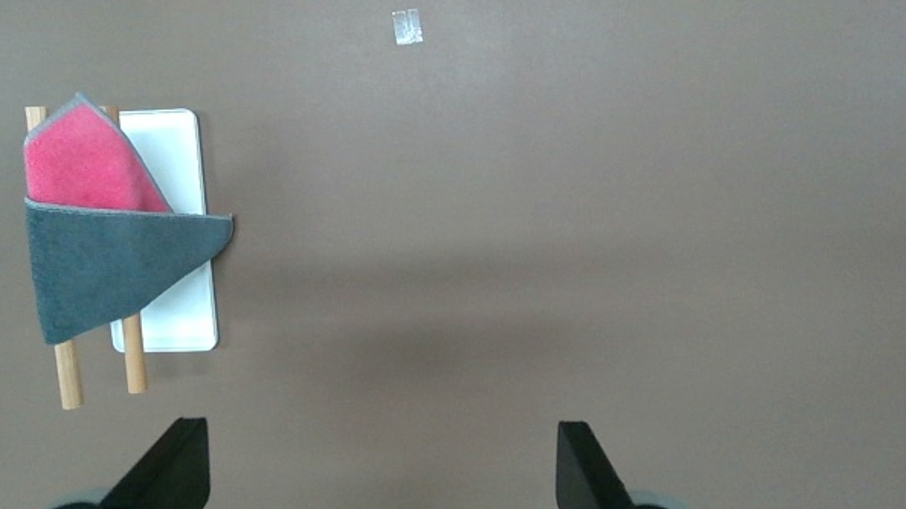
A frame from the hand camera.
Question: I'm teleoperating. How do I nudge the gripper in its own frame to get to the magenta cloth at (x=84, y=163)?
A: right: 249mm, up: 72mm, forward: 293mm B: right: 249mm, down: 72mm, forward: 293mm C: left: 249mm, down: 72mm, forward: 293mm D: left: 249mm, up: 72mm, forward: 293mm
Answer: D

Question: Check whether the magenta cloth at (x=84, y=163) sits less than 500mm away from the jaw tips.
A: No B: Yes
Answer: B

